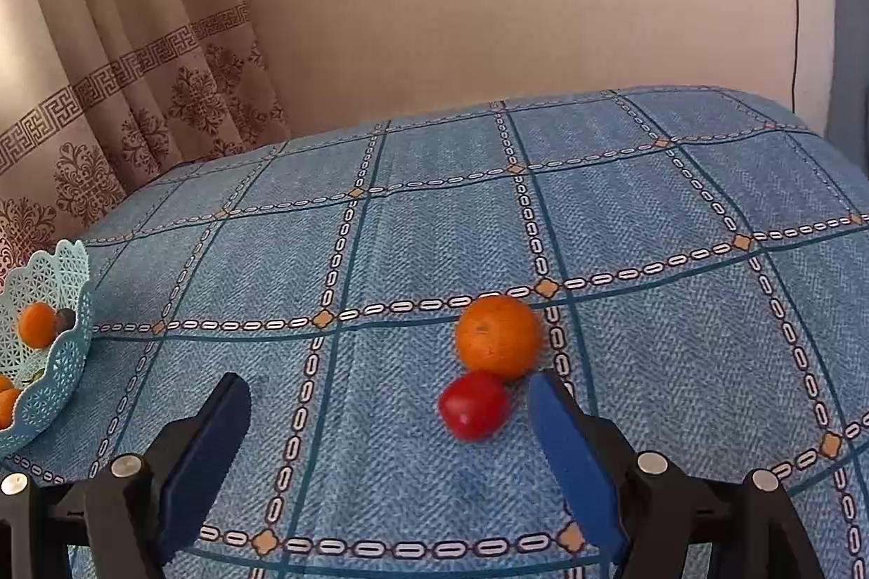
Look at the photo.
What is the distance between the camera and the bedspread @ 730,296, in centimeters? Return JSON. -> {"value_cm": 17.4}
What's the depth to the small red tomato @ 472,405, in centimeters? Return JSON. -> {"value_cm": 16.1}
I want to know how far the small red tomato @ 472,405 is from the bedspread @ 730,296. (in centimeters) Return JSON. -> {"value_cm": 15.0}
What's the minimum gripper opening that fits around the small red tomato @ 472,405, in centimeters? Return JSON. -> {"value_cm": 2.7}
